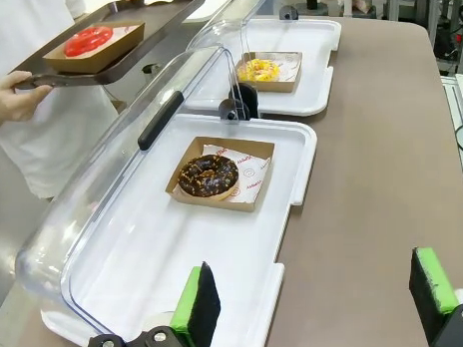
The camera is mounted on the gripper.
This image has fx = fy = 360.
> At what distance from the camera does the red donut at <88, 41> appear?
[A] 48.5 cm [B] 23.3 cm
A
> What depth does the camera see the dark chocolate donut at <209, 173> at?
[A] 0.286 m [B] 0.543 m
B
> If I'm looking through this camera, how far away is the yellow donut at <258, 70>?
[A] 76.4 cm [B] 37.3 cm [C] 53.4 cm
A
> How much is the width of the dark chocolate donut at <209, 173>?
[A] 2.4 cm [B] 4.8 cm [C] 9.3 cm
C
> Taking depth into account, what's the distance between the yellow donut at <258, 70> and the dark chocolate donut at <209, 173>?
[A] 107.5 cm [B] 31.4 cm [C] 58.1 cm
B
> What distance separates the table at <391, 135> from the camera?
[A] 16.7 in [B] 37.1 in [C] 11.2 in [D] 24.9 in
D
